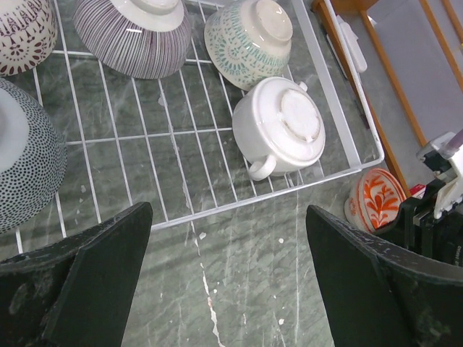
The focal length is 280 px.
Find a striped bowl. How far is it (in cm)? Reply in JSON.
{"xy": [139, 52], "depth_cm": 24.8}
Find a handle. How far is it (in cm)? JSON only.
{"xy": [261, 170], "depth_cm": 28.2}
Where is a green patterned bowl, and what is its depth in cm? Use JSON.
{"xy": [248, 34], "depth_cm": 30.1}
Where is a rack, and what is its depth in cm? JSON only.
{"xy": [243, 191], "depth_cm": 35.7}
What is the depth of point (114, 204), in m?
0.273
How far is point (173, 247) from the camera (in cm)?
29.1
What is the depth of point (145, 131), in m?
0.304
